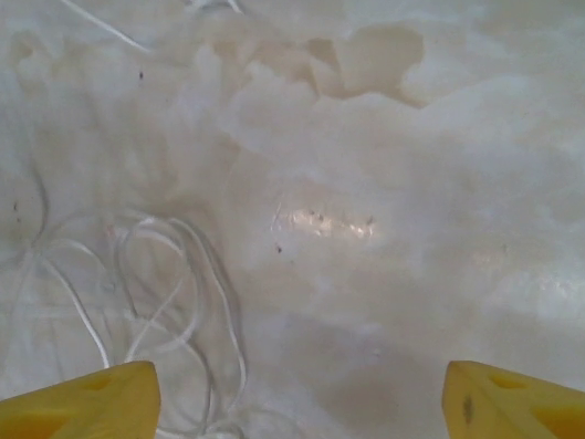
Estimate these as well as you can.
1. Camera-to-spot at x=157, y=236 range? A rough figure will do. Reply in plain English.
167 millimetres.
2. How far back from the lens is the spot at x=521, y=309? A rough figure will do. Reply in plain English.
132 millimetres from the camera.
3. Guess how far the spot at x=220, y=58 is from the lens. A rough figure will do. Reply in plain English.
I'd estimate 161 millimetres.
4. what is distance of the spot at x=568, y=361 to the camera
A rough figure will do. Reply in plain English.
The depth is 128 millimetres.
5. If I'm looking through this camera, how far away is the spot at x=315, y=14? A rough figure will do. Reply in plain English.
It's about 152 millimetres away.
6. How far from the camera would you say the spot at x=264, y=200 is? A rough figure will do. Reply in plain English.
Depth: 155 millimetres.
7. distance camera the spot at x=499, y=328
A rough figure will do. Reply in plain English.
Somewhere near 133 millimetres.
8. How far apart are the spot at x=220, y=58 and the spot at x=157, y=236 in real space, point to point? A rough figure will do. Reply in plain English.
That's roughly 71 millimetres.
